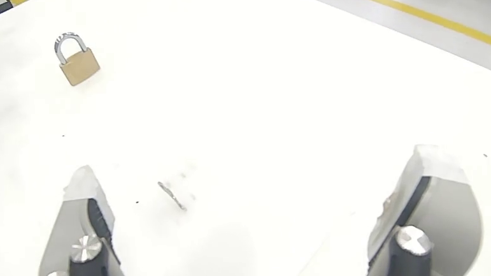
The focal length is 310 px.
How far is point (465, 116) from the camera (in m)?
0.334
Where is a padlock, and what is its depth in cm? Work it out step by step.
Pixel: (83, 63)
Edges: (61, 64), (88, 48)
Span in the image = √((88 - 61)² + (64 - 48)²) = 31 px
Physical span ≈ 4.1 cm
Distance = focal length × physical span / span in the image = 310 × 4.1 / 31 = 41.0 cm
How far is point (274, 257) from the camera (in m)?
0.253
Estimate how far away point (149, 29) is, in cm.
47.3
